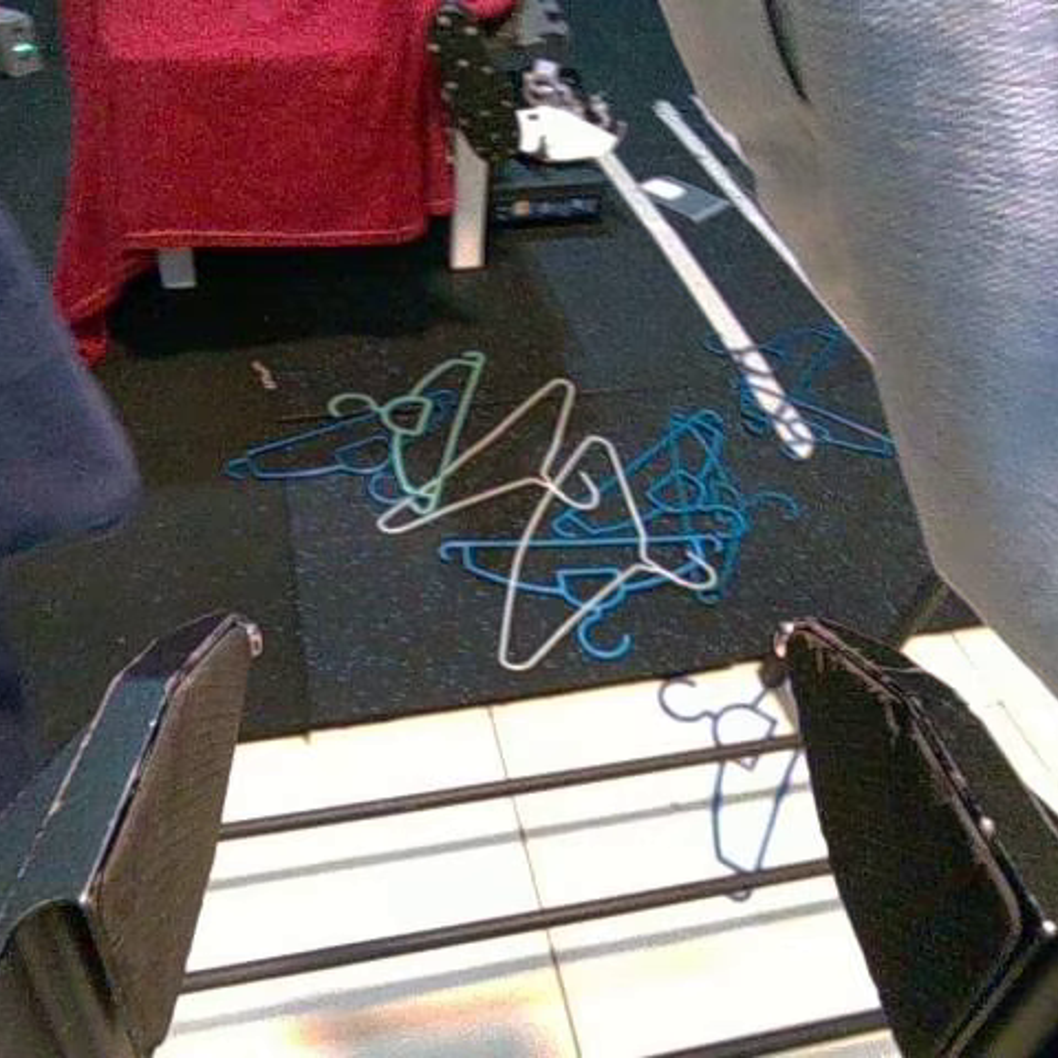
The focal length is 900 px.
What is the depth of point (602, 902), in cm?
68.7
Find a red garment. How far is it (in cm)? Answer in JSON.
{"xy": [234, 122], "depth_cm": 101.9}
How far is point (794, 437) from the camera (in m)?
1.212
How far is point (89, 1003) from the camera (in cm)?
6.9
